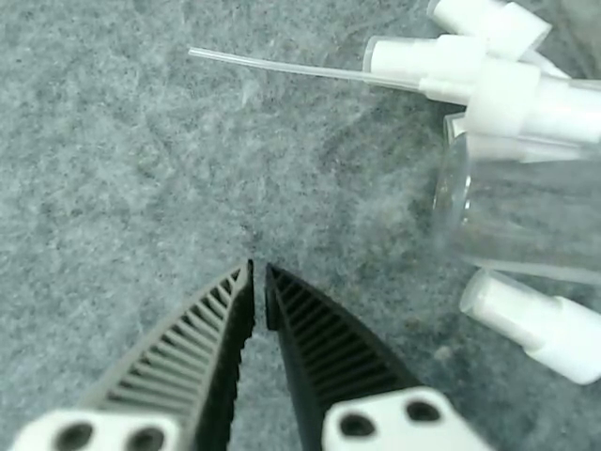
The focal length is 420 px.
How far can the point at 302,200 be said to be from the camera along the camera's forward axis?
0.151m

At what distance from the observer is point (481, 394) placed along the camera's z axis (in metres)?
0.135

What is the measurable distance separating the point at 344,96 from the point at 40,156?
0.384 feet

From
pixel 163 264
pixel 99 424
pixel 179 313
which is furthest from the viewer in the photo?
pixel 163 264

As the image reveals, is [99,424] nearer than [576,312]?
Yes

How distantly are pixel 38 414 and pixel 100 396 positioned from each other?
0.277 feet

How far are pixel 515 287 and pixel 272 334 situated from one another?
0.253ft

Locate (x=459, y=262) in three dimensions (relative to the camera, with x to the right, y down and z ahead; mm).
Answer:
(54, 11, 143)

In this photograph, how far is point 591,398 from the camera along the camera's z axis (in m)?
0.132

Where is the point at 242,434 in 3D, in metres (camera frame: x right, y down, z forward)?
(-0.018, 0.066, 0.137)

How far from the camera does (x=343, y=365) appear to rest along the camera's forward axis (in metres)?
0.093

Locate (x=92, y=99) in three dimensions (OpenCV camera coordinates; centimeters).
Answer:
(-8.0, -5.1, 16.5)

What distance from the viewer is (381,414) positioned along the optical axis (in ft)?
0.240

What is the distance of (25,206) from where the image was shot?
0.520 ft

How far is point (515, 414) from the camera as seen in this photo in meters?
0.133

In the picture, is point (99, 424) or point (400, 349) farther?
point (400, 349)

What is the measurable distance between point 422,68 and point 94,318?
14.1 cm

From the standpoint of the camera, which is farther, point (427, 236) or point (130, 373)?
point (427, 236)

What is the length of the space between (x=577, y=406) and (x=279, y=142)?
13.1cm

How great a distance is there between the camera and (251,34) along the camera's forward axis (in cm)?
16.5

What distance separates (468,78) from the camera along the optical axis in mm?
134

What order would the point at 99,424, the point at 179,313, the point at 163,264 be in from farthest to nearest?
the point at 163,264
the point at 179,313
the point at 99,424

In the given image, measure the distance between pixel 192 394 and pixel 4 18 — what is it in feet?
0.601
